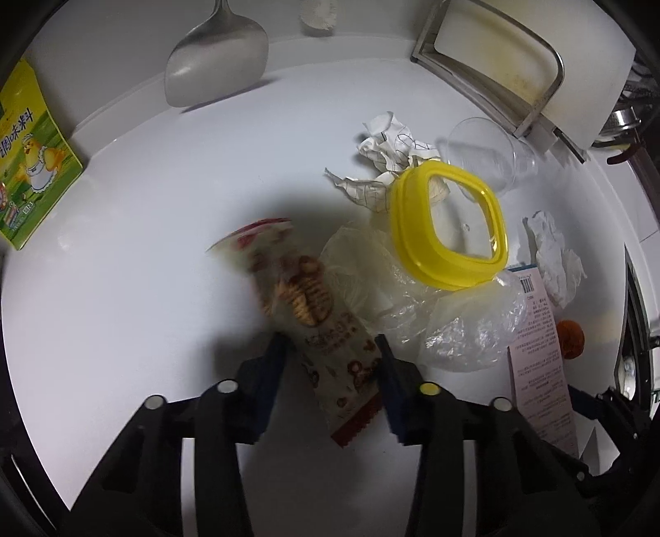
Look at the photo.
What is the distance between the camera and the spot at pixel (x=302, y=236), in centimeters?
15.2 cm
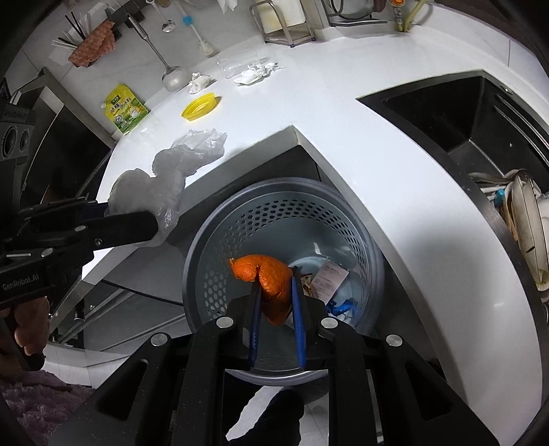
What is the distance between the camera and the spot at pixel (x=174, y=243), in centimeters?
36.7 cm
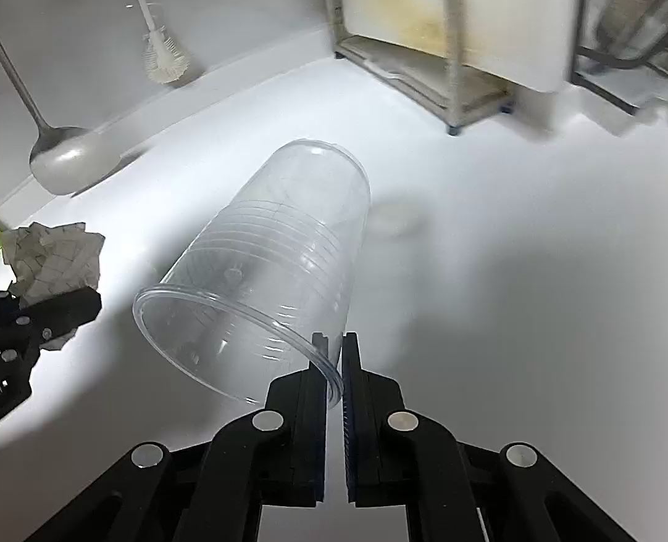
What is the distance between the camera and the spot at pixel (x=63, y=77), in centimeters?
29.0 cm
